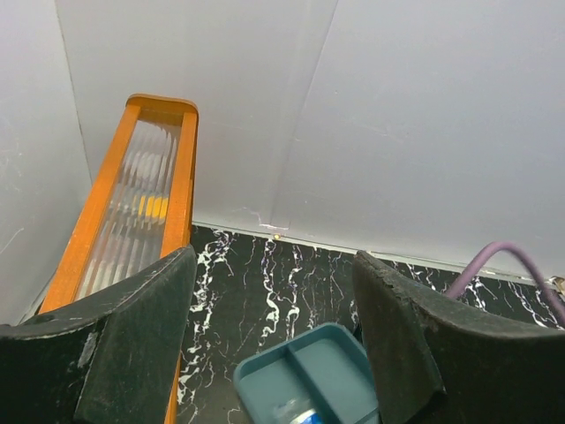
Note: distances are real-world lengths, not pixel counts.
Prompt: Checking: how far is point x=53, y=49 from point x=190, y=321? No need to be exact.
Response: 49 cm

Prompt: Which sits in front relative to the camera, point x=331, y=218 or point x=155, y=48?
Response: point x=155, y=48

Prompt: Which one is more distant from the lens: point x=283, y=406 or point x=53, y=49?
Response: point x=53, y=49

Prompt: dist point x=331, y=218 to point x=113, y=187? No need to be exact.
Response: 50 cm

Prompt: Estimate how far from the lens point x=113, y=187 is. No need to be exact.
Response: 40 cm

